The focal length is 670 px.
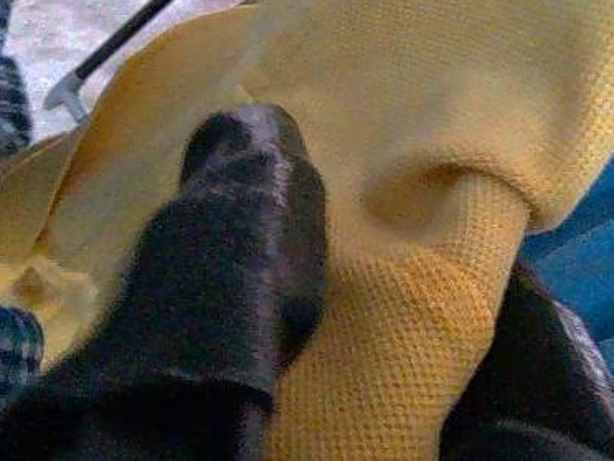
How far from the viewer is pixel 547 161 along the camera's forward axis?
0.076m

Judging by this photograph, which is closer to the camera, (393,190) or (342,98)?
(393,190)

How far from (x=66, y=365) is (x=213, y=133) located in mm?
32

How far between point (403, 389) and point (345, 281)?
1.2 centimetres

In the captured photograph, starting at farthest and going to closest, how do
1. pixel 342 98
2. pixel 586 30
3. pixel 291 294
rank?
pixel 342 98 → pixel 586 30 → pixel 291 294

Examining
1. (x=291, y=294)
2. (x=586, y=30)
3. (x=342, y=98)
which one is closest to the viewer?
(x=291, y=294)

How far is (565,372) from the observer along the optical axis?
2.44 inches

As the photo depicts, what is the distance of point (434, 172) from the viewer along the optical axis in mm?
77

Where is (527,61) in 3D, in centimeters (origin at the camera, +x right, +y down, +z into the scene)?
(2.8, -2.1, 8.3)

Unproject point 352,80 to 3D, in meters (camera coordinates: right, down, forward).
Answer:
(0.007, -0.025, 0.109)

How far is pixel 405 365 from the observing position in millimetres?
62

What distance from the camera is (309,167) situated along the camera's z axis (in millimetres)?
68

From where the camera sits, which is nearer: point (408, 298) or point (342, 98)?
point (408, 298)

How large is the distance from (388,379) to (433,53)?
0.052m

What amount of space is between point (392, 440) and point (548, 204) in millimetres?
33

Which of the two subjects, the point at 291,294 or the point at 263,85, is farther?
the point at 263,85

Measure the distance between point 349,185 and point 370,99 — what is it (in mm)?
21

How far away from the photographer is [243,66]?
0.141 m

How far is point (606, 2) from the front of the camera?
7.8cm

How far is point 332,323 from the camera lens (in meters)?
0.066

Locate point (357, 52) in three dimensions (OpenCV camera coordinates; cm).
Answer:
(0.8, -3.0, 11.0)

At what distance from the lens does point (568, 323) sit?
0.223 feet

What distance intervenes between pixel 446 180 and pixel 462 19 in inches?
1.16
